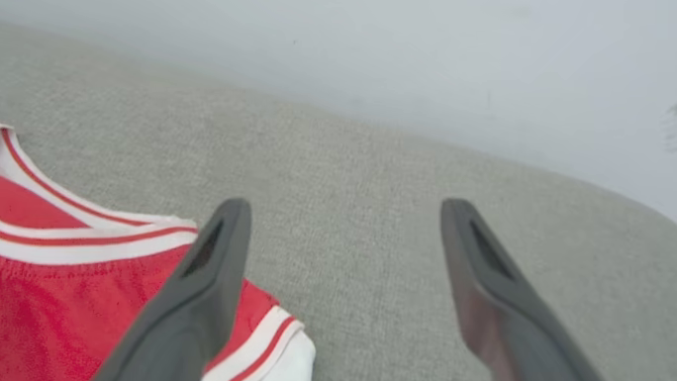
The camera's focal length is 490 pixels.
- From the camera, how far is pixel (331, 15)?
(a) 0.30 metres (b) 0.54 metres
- (b) 0.54 metres
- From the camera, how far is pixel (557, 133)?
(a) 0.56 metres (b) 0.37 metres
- (a) 0.56 metres
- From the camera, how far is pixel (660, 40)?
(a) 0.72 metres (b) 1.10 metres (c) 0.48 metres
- (c) 0.48 metres
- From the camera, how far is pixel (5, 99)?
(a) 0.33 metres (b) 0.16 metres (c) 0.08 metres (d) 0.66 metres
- (a) 0.33 metres
